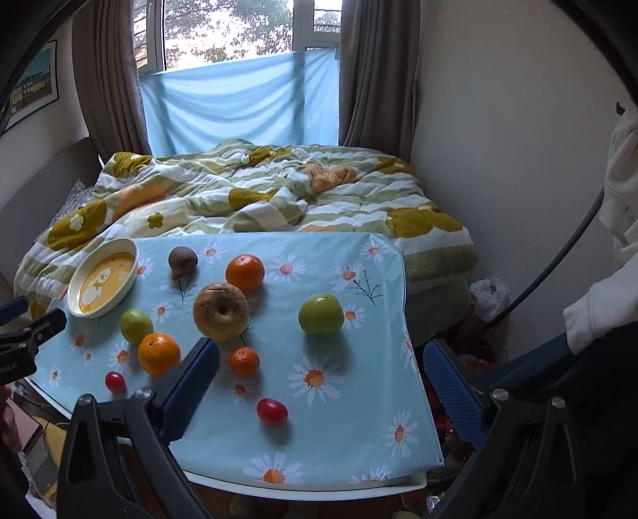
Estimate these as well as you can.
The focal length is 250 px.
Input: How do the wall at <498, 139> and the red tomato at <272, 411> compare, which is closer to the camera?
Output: The red tomato
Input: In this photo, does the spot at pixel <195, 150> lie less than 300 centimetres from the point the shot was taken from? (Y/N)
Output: Y
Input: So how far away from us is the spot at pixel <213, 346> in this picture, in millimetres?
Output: 99 millimetres
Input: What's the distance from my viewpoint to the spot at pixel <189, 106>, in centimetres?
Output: 113.8 centimetres
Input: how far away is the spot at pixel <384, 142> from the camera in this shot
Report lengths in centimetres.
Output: 132.0 centimetres
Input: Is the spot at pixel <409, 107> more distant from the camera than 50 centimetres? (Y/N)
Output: Y
